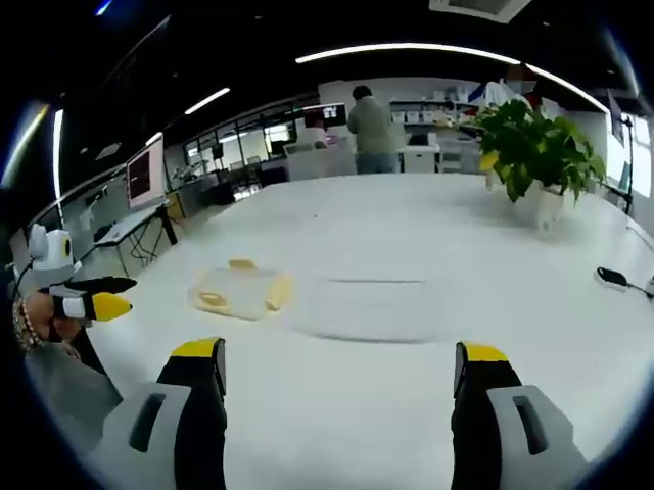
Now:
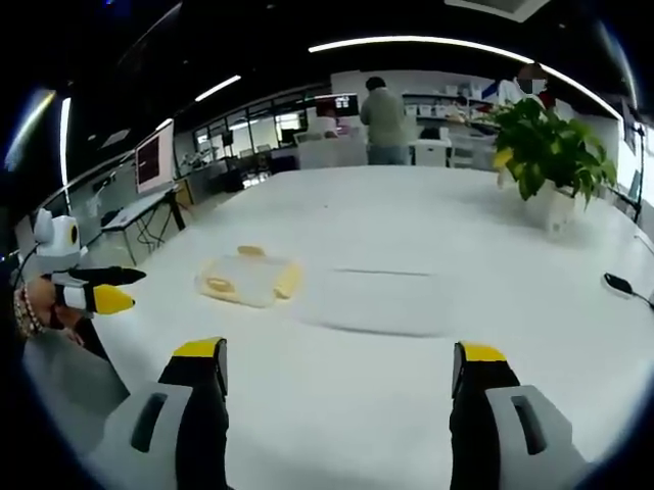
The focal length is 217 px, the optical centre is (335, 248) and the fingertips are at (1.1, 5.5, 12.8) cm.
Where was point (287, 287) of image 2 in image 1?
[278, 299]
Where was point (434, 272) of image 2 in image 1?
[426, 278]
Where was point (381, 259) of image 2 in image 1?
[372, 268]
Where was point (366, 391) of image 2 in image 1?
[362, 397]
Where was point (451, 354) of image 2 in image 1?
[452, 355]
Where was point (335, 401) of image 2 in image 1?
[331, 408]
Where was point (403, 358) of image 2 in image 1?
[398, 364]
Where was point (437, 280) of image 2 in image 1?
[429, 285]
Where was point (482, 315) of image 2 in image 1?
[476, 318]
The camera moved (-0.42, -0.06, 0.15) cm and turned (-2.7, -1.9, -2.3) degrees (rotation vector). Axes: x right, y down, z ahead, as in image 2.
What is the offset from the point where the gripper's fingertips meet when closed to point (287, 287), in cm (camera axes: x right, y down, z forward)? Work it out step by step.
Match in image 1: (278, 299)
Lens distortion: small
With the camera's turn undone = (278, 299) rotated by (2.7, 1.9, 2.3) degrees = (284, 286)
Parallax in x = 284 - 287 = -3 px, too small to triangulate
Depth ~ 30.7 cm
Right of the camera ~ -7.0 cm
Down from the camera ~ 5.7 cm
From the fingertips = (right, down, depth) - fingertips = (-7.0, 5.7, 30.7) - (1.1, 5.5, 12.8) = (-8.1, 0.2, 17.9) cm
Between the fingers? no
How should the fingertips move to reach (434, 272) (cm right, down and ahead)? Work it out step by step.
Match in image 1: (426, 278)
Lens distortion: small
With the camera's turn undone = (426, 278) rotated by (2.7, 1.9, 2.3) degrees = (433, 272)
Parallax in x = 433 - 434 = -1 px, too small to triangulate
Depth ~ 29.7 cm
Right of the camera ~ 14.7 cm
Down from the camera ~ 3.5 cm
From the fingertips = (right, down, depth) - fingertips = (14.7, 3.5, 29.7) - (1.1, 5.5, 12.8) = (13.6, -2.0, 16.9) cm
Between the fingers? no
